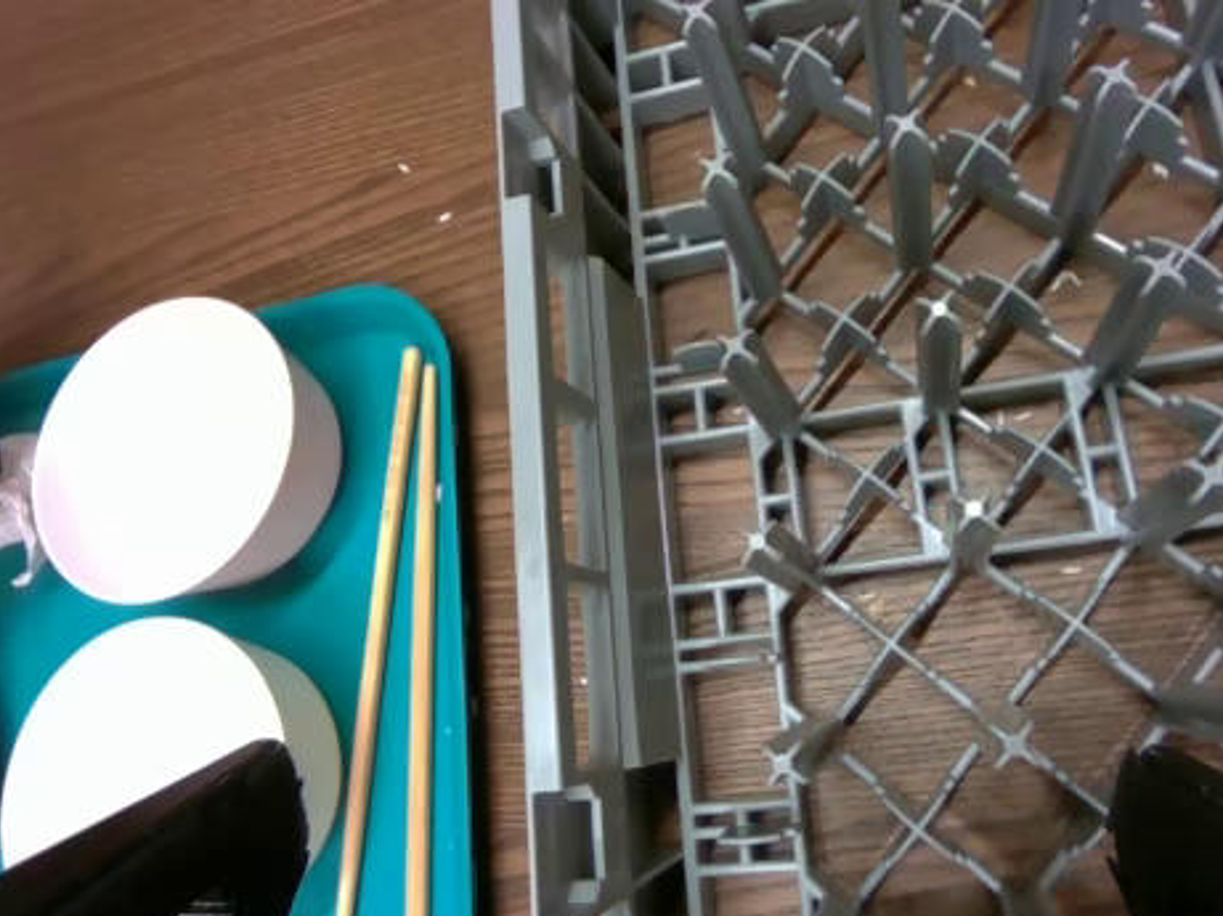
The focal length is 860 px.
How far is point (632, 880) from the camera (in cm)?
23.6
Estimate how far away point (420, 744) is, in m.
0.316
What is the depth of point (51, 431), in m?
0.337
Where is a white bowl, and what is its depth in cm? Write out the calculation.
Pixel: (189, 439)
Opposite edges: (35, 476), (334, 416)
Span in the image = √((334 - 35)² + (476 - 416)²) = 305 px
True span ≈ 11.9 cm
Distance from the camera = focal length × true span / span in the image = 860 × 11.9 / 305 = 33.6 cm
